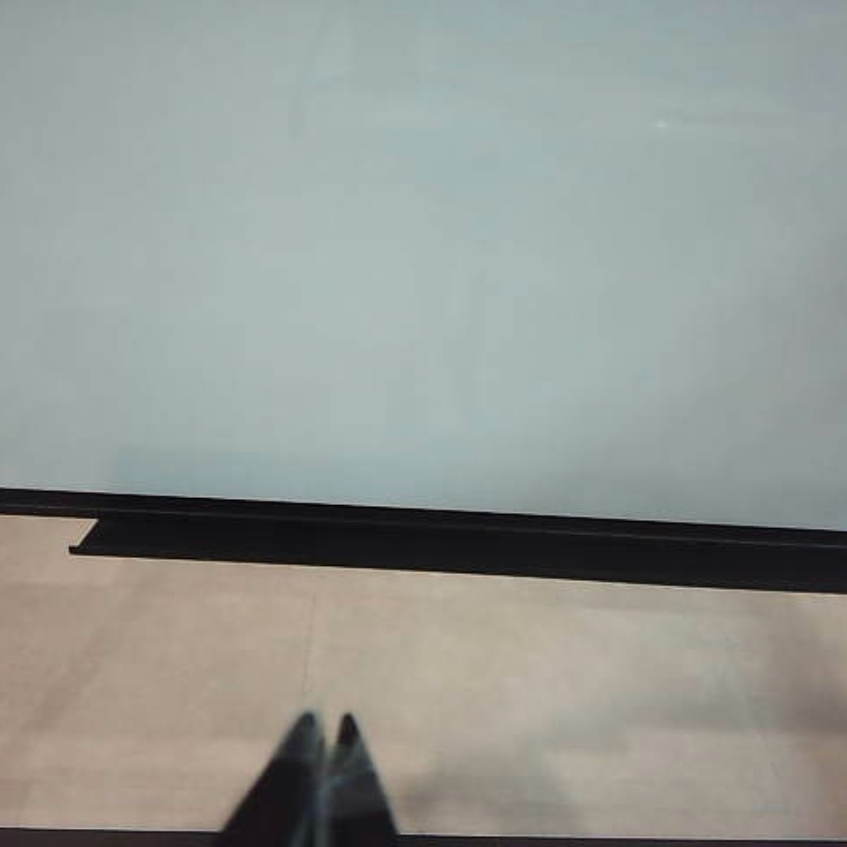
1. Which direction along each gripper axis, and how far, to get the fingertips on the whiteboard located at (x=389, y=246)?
left 0.3 centimeters, then down 6.7 centimeters, then forward 43.3 centimeters
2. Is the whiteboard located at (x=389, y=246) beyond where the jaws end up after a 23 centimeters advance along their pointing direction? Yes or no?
yes
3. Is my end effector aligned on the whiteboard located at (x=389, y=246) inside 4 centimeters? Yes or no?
no
